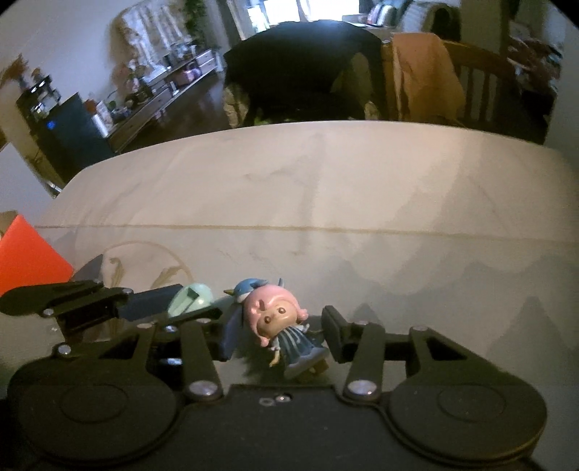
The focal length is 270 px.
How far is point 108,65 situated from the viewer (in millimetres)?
1976

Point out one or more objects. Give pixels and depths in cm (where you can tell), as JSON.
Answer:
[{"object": "red box", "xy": [25, 254]}, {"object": "pink-haired figurine", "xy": [279, 326], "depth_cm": 13.2}]

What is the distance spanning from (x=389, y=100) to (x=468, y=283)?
76.5 cm

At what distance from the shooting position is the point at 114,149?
2057 mm

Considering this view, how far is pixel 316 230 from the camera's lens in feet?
0.724

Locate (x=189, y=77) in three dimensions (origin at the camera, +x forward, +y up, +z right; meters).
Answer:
(2.911, 2.263, -1.265)

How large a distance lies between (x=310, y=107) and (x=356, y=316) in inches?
29.27

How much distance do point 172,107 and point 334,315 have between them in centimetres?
371.2

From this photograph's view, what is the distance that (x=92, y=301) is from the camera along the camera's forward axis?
0.138 m

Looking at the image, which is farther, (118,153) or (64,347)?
(118,153)

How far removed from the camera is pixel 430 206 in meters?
0.209

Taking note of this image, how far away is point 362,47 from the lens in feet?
2.085

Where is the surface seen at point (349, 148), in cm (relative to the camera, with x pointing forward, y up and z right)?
(28.0, 11.1, 7.2)

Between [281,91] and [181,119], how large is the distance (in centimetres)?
237.6

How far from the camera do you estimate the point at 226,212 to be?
0.853ft

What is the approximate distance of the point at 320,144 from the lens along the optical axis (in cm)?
29.7

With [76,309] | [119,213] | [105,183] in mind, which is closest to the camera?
[76,309]

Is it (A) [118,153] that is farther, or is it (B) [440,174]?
(A) [118,153]
